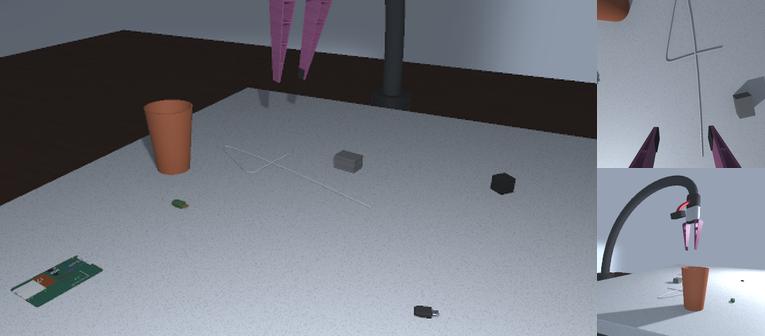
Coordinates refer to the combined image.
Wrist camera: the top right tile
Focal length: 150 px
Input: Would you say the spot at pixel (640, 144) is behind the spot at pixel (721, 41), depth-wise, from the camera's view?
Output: Yes
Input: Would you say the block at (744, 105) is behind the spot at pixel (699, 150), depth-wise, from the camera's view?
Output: No
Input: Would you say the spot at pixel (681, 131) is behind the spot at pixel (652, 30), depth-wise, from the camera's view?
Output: Yes
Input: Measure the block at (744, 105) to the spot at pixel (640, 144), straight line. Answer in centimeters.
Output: 23.5
